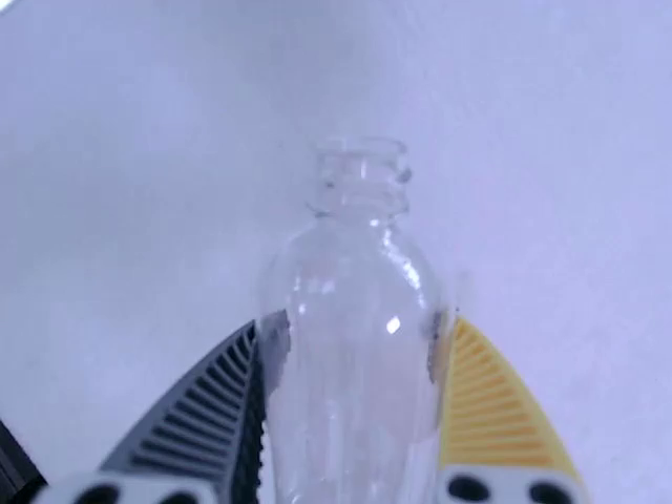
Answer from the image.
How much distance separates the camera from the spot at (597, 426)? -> around 22.7 cm
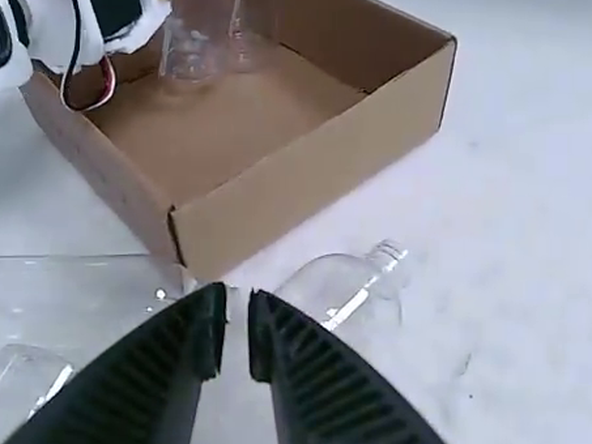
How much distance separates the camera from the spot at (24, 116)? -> around 33.9 cm
